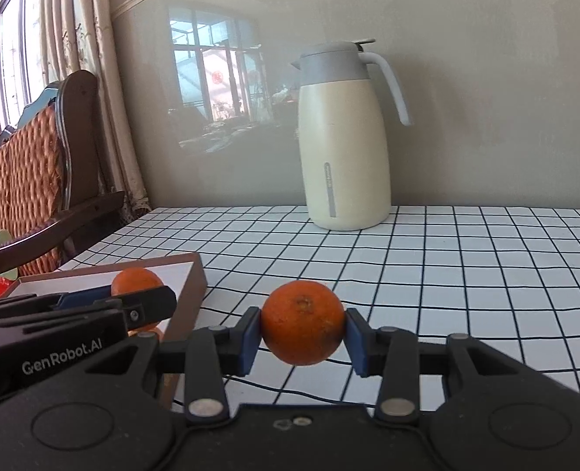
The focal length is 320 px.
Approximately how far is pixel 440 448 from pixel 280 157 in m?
0.604

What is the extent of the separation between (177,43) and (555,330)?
0.801m

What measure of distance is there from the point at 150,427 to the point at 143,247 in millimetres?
547

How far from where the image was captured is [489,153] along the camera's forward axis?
455 millimetres

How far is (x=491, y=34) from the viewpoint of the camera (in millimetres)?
373

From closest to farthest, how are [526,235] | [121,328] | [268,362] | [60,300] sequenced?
[121,328]
[60,300]
[268,362]
[526,235]

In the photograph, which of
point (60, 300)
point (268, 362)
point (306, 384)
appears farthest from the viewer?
point (268, 362)

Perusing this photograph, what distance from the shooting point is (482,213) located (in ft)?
1.466

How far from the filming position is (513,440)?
39mm

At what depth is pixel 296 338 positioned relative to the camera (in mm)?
121

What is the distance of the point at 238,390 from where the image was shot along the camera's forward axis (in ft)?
0.765

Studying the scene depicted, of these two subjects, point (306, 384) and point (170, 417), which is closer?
point (170, 417)

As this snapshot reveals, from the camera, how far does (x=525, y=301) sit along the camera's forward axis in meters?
0.253

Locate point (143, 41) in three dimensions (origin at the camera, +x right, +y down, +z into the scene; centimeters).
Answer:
(-35.4, -46.3, 62.4)

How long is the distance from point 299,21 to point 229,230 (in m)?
0.393

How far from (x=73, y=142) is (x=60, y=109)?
8.9 centimetres

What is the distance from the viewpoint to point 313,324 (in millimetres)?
122

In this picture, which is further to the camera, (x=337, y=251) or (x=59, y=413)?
(x=337, y=251)

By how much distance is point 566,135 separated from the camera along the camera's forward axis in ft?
1.241

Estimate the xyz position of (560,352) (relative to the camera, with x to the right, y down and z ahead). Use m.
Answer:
(0.219, 0.096, 0.184)

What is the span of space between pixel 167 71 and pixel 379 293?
0.649m

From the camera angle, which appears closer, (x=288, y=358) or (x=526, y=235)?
(x=288, y=358)

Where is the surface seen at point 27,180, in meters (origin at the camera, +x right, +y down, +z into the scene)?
(-0.761, -0.161, 0.705)
